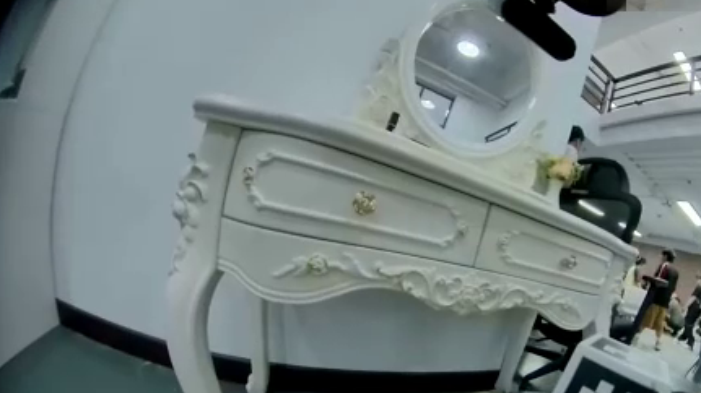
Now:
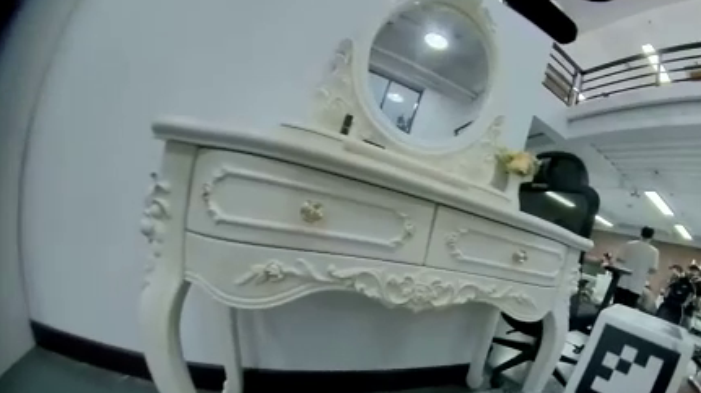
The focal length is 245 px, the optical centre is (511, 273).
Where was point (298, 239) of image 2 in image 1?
[345, 232]
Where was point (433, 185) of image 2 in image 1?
[488, 184]
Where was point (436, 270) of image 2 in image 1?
[485, 272]
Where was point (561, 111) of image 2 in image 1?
[595, 118]
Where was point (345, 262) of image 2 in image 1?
[393, 259]
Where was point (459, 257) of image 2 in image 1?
[509, 260]
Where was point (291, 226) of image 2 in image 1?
[339, 218]
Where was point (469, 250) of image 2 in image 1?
[519, 253]
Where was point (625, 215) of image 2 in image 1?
[654, 225]
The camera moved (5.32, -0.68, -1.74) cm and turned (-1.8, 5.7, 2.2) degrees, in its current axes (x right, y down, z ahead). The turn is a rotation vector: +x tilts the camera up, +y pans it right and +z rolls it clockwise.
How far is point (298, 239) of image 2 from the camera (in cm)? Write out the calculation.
In image 1: (345, 232)
Lens distortion: too large to triangulate
Estimated depth: about 29.7 cm
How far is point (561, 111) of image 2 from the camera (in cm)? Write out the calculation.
In image 1: (595, 118)
Lens distortion: too large to triangulate
Estimated depth: about 294.3 cm
